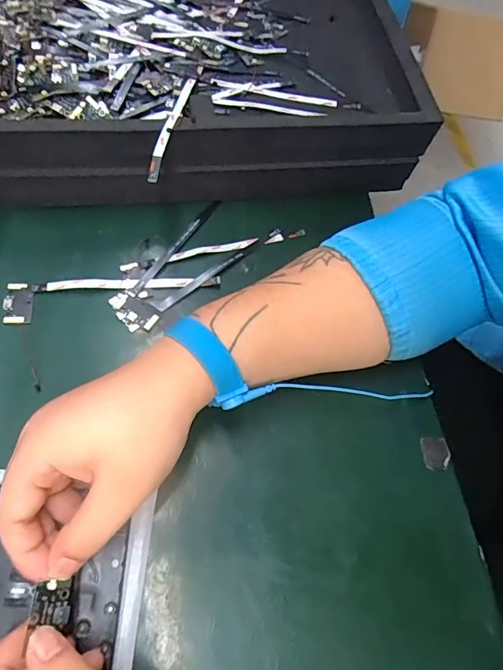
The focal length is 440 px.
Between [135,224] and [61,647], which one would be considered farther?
[135,224]

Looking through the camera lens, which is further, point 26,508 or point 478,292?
point 478,292

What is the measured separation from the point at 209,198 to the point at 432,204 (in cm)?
19.7

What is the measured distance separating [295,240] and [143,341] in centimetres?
17.3

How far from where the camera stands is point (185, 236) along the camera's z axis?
40.4 cm

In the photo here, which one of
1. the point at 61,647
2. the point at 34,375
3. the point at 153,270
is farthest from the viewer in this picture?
the point at 153,270

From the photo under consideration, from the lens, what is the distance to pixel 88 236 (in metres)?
0.395

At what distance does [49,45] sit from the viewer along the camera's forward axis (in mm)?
383

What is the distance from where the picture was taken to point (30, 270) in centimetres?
36.6

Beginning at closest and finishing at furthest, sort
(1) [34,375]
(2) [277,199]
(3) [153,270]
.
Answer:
(1) [34,375] < (3) [153,270] < (2) [277,199]

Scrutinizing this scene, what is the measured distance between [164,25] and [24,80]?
158 mm

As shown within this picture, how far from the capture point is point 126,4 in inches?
17.35

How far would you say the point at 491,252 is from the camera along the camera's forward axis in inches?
12.65

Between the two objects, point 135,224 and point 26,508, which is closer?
point 26,508

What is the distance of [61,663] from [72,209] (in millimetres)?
340

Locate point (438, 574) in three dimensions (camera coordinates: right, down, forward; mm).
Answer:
(126, 162, 318)

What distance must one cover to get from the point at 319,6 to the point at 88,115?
0.982 feet

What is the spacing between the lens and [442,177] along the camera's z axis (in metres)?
1.480

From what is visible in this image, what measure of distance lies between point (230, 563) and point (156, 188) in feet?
1.033

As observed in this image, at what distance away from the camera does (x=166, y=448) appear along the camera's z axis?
0.259 m

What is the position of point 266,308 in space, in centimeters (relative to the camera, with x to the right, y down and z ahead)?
(0.9, -1.9, 29.9)

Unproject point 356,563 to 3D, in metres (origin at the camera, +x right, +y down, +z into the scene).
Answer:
(0.071, 0.155, 0.316)

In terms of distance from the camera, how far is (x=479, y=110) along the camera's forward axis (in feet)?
6.719
